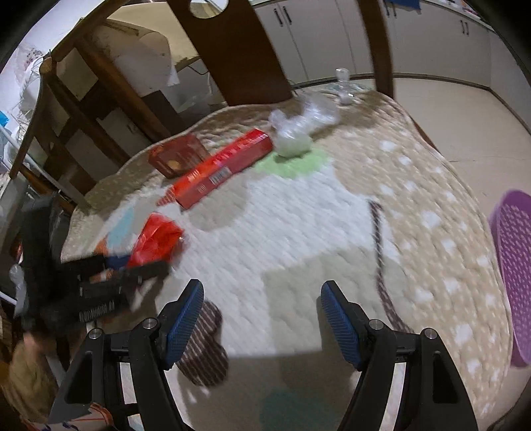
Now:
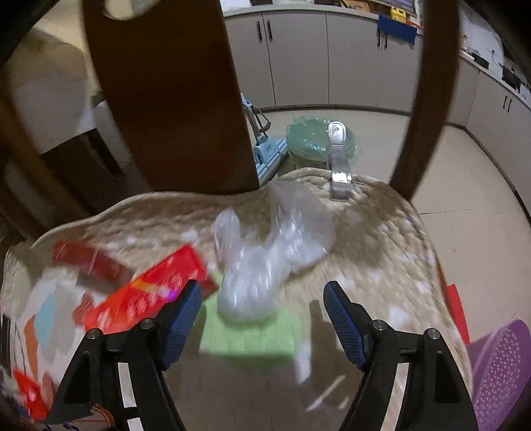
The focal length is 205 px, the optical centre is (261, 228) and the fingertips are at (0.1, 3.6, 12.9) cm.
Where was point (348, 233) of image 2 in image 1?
[351, 116]
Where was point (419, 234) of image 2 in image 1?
[398, 110]
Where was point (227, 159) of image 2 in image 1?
[272, 82]
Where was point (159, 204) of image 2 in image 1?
[234, 113]
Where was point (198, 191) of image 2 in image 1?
[257, 103]
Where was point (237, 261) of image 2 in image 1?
[284, 127]
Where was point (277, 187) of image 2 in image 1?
[304, 94]
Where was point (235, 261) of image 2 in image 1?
[283, 127]
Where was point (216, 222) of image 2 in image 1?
[270, 117]
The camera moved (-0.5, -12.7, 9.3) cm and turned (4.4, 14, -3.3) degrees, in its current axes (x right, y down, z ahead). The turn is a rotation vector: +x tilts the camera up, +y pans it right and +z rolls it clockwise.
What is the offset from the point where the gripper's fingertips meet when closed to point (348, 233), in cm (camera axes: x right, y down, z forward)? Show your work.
In image 1: (351, 116)
Lens distortion: too large to triangulate
Estimated depth: about 16.0 cm
Right of the camera: about 7.3 cm
Down from the camera: about 0.4 cm
From the fingertips = (right, down, depth) - fingertips = (7.3, 0.4, 16.0) - (0.1, 3.6, 12.9) = (7.2, -3.2, 3.1) cm
Would the fingertips close on that exact spot? no
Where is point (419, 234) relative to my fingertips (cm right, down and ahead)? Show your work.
In image 1: (398, 110)
Lens distortion: too large to triangulate
Estimated depth: about 13.5 cm
Right of the camera: about 13.4 cm
Down from the camera: about 0.5 cm
From the fingertips = (right, down, depth) - fingertips = (13.4, 0.5, 13.5) - (0.1, 3.6, 12.9) = (13.3, -3.1, 0.6) cm
Would the fingertips close on that exact spot? no
